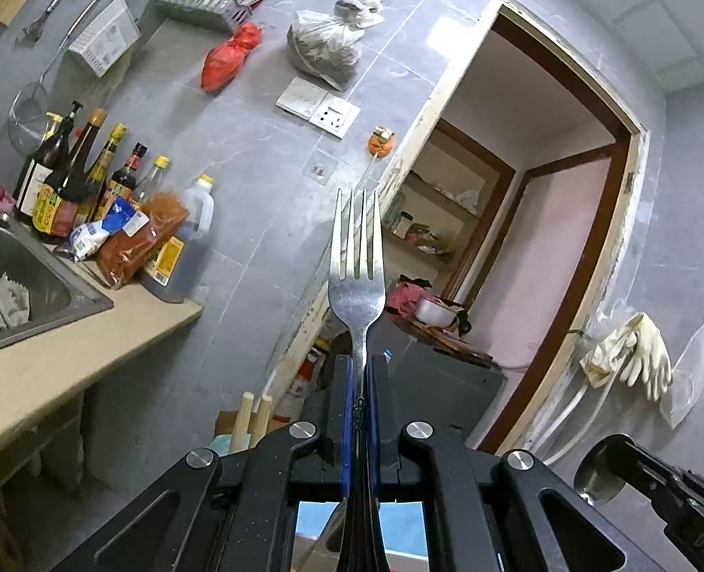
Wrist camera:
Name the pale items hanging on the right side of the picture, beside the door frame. rubber gloves
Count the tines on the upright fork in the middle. four
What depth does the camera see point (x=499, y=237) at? 188.8 cm
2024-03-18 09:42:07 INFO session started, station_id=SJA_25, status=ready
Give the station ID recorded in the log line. SJA_25
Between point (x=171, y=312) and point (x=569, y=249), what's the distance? 146.4 cm
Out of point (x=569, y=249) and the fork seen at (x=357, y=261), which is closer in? the fork seen at (x=357, y=261)
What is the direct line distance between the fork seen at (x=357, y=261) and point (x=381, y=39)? 76.3 cm
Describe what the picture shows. A black gripper holds a metal fork upright in a tilted view of a kitchen with grey tiled walls, bottles beside a sink on the left, and an open doorway on the right.
